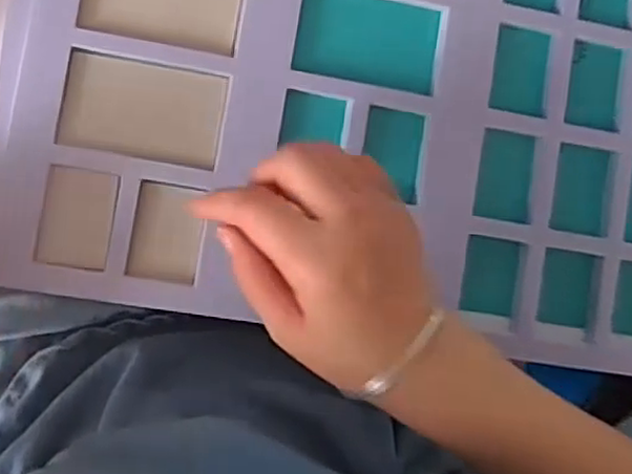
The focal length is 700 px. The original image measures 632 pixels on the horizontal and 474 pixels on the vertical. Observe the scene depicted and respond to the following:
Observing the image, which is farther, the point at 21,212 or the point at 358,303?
the point at 21,212

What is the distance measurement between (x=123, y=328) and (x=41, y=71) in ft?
0.62

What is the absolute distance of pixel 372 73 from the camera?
0.41 metres

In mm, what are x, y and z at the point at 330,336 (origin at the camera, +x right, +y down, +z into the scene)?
(4, 42, 315)

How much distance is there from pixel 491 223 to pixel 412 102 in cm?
8.7

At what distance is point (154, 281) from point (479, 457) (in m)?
0.18

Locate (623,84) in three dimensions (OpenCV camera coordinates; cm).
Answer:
(19.0, -9.8, 46.1)

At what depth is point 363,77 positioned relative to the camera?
0.41 metres

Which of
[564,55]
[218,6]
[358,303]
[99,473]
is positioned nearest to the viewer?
[358,303]

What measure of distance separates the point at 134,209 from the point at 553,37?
0.28m

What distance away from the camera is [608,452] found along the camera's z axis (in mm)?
346

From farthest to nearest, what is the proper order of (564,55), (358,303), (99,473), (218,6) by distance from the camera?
(564,55) > (218,6) > (99,473) > (358,303)

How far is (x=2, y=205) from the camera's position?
0.36 meters

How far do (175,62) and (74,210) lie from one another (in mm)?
101

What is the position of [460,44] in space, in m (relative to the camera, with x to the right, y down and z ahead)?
(0.086, -0.117, 0.424)

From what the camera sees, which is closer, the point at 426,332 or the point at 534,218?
the point at 426,332

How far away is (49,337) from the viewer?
0.46 m

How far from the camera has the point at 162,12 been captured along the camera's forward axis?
14.72 inches

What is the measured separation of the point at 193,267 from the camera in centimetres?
39.1

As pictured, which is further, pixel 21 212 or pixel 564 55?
pixel 564 55

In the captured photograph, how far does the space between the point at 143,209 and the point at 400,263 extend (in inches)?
6.00

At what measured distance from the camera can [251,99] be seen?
0.39 m

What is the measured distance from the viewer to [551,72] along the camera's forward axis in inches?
17.56
